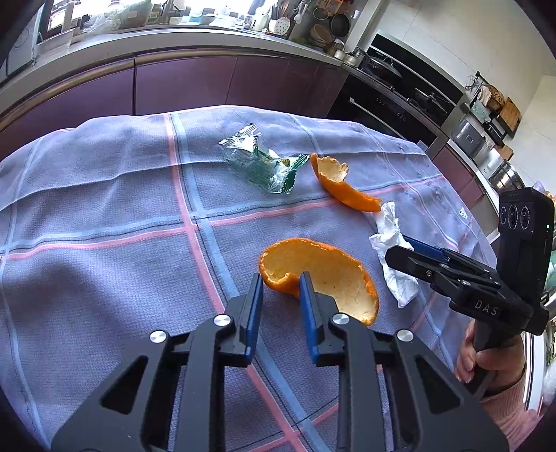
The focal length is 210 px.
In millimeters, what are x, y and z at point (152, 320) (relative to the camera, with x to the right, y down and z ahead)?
(-69, 51, 91)

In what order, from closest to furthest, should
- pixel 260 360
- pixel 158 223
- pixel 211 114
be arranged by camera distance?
pixel 260 360 → pixel 158 223 → pixel 211 114

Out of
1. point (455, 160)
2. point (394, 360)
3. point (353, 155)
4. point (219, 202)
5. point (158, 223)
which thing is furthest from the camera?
point (455, 160)

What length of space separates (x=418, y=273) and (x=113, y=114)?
0.577 metres

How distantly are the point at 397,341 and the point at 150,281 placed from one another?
12.8cm

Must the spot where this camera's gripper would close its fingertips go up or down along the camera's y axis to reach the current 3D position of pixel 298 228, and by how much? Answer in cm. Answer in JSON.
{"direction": "up", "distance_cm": 3.2}

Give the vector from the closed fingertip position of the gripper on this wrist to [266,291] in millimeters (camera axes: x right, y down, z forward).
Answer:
(-8, 7, 1)

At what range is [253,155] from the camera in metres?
0.169

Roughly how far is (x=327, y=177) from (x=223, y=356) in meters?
0.183

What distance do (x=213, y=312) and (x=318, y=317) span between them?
6.3 centimetres

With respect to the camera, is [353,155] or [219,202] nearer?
[219,202]

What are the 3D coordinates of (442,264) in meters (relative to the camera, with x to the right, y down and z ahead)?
(0.125, 0.030, 0.128)

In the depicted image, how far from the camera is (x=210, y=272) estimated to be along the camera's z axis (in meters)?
0.125

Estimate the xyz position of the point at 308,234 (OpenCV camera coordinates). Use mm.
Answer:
(23, 8, 172)

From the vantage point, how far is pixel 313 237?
17.2 centimetres

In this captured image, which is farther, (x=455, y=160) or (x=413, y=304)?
(x=455, y=160)

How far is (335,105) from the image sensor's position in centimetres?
132.8

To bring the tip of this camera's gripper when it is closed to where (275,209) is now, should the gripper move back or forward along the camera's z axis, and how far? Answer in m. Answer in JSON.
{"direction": "forward", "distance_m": 0.044}

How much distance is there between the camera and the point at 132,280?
0.100 m

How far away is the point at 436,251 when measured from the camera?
6.73 inches

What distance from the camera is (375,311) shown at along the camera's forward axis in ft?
0.373

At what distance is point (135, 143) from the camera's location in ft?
0.478

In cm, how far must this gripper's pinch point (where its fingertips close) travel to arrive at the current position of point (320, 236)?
6.1

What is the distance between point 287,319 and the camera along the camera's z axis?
0.124 meters

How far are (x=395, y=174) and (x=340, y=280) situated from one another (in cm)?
27.0

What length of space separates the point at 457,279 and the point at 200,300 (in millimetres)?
174

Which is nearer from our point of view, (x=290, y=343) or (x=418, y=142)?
(x=290, y=343)
